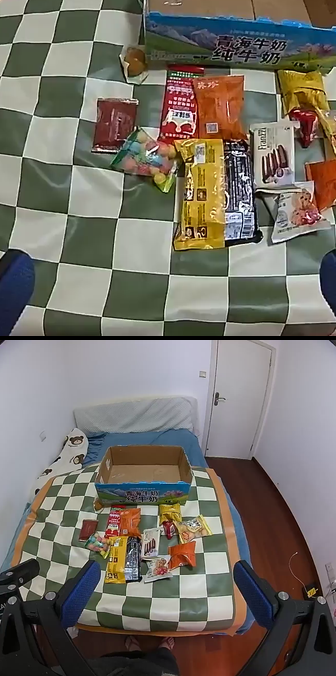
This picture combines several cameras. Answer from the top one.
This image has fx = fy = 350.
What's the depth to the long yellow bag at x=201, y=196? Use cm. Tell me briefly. Maybe 47.1 cm.
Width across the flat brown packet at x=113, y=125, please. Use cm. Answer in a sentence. I'd put it at 6.4 cm.
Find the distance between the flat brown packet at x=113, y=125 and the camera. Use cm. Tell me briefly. Somewhere near 52.8 cm.
